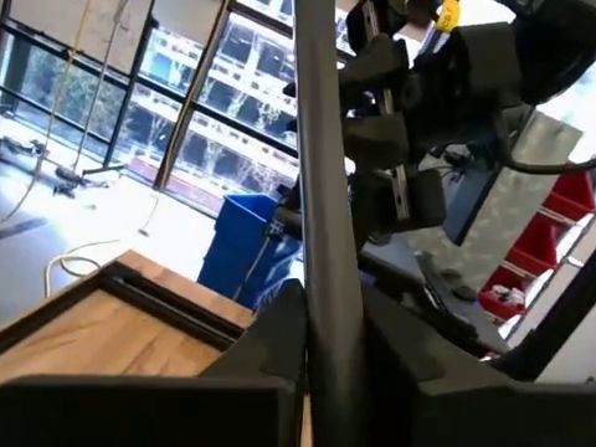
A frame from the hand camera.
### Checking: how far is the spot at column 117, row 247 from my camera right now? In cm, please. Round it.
239 cm

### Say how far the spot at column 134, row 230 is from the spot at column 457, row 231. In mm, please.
2289 mm

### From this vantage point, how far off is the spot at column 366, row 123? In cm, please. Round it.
28 cm

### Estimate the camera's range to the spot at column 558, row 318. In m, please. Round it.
0.65 m

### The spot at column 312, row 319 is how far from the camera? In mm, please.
81 mm

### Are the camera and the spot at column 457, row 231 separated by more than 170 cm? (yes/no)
No

